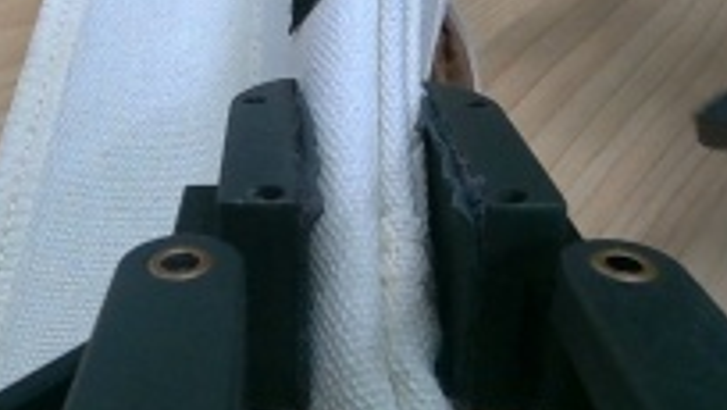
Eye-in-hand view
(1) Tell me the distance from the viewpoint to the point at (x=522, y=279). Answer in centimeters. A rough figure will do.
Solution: 9
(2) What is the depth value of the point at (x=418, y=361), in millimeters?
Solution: 93
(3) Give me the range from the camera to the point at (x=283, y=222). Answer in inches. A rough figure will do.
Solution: 3
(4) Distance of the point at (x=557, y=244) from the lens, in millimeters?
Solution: 86
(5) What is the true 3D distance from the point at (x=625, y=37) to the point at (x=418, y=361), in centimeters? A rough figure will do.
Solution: 21
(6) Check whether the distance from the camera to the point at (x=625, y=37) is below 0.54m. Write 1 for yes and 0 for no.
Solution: 1
